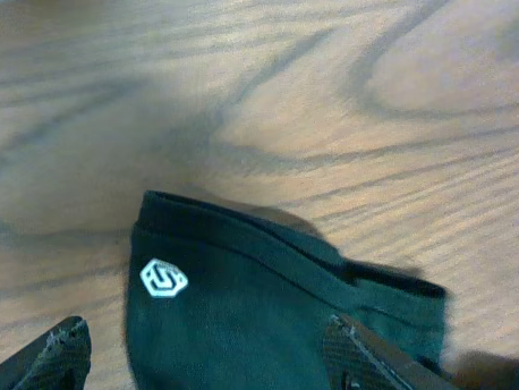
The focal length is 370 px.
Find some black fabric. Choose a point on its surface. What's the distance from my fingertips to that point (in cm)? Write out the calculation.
Where the fingertips would meet: pixel (203, 334), depth ≈ 9.5 cm
Black fabric: pixel (223, 340), depth ≈ 15.9 cm
Ahead = object depth - fingertip depth = 15.9 - 9.5 = 6.4 cm
Right of the fingertips ≈ 0.8 cm
Down from the fingertips ≈ 2.5 cm
Distance = sqrt(ahead^2 + right^2 + down^2) = sqrt(6.4^2 + 0.8^2 + 2.5^2) = 6.9 cm
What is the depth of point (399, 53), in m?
0.202
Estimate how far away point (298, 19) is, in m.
0.198
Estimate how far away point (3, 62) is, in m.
0.173
